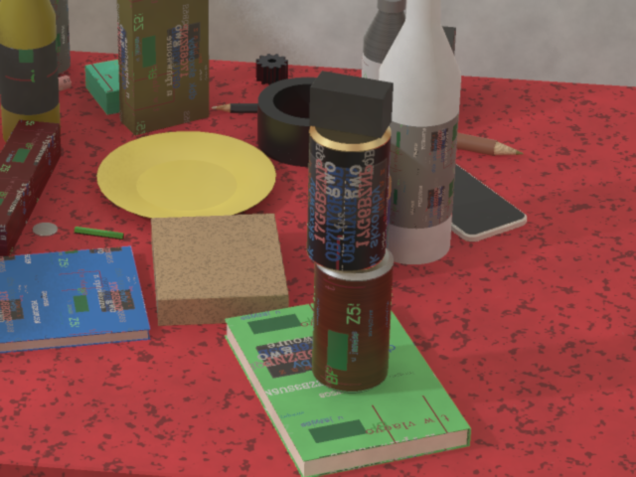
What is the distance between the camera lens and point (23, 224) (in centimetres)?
208.7

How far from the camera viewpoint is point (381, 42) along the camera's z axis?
2.19 metres

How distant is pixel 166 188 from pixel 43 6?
22.0 cm

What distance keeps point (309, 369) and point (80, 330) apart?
0.21 metres

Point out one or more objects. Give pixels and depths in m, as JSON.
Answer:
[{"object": "gear", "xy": [271, 69], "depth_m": 2.345}, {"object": "coin", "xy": [45, 230], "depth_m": 2.087}]

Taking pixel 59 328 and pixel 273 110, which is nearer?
pixel 59 328

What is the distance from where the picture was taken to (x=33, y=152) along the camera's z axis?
7.024ft

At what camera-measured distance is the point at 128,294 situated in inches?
77.84

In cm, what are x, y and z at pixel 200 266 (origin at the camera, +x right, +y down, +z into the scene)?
(-10.9, 2.6, 198.8)

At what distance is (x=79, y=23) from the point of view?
2703 millimetres

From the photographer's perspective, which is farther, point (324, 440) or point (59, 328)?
point (59, 328)

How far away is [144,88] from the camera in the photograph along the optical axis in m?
2.23

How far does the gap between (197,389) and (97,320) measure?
0.13m

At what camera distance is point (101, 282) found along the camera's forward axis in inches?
78.47

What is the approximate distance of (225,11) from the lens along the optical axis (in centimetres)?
267.6

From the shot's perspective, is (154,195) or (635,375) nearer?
(635,375)

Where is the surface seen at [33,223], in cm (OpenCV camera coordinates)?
(-27.8, -1.5, 210.2)

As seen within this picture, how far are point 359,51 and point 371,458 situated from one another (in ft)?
3.26
